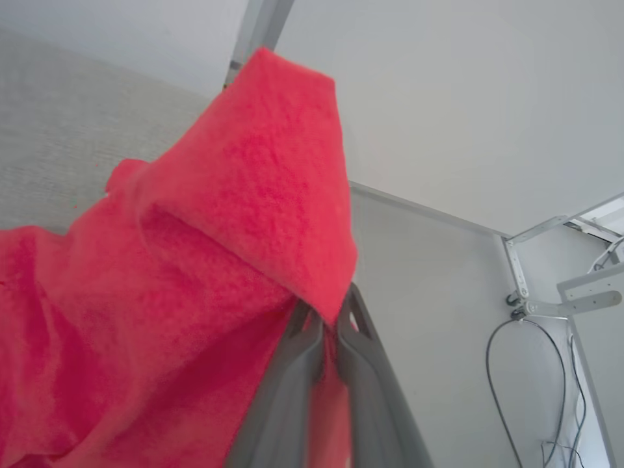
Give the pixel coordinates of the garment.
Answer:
(169,273)

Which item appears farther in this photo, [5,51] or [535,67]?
[535,67]

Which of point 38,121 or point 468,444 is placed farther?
point 468,444

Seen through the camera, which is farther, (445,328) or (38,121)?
(445,328)

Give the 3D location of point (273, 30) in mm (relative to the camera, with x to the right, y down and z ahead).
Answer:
(-57, -303, 478)

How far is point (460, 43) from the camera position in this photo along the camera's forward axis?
1.717 feet

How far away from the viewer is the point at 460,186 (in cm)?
87.2

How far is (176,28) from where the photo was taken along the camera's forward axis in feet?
1.365

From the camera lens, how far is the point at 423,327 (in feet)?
2.636

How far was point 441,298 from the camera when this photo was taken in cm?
87.2

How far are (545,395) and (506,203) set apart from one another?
22.36 inches

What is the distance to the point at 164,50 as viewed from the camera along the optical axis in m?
0.438

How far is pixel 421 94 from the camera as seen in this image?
60.8cm

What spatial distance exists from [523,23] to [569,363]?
3.333 feet

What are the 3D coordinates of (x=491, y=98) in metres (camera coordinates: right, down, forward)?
(0.362, -0.273, 0.626)

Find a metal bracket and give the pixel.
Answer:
[559,301]

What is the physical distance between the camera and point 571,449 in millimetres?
817

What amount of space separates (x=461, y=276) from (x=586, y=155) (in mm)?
453

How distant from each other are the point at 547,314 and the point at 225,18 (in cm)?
116.9
